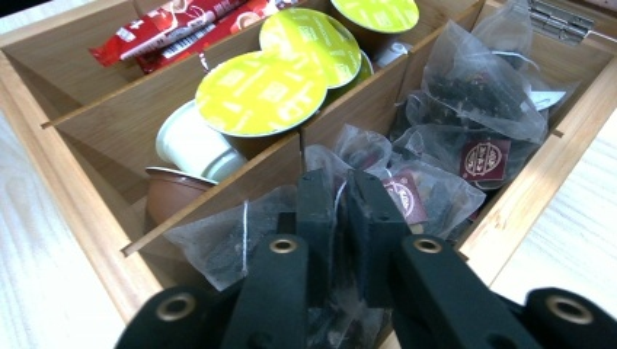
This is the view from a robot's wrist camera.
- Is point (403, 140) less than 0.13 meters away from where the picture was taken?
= No.
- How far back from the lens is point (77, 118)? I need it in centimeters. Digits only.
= 12.7
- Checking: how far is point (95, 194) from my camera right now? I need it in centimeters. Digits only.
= 10.5
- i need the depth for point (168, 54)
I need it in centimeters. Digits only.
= 16.3
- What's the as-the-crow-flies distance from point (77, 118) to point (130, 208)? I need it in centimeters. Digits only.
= 5.0
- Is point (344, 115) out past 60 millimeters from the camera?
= Yes.
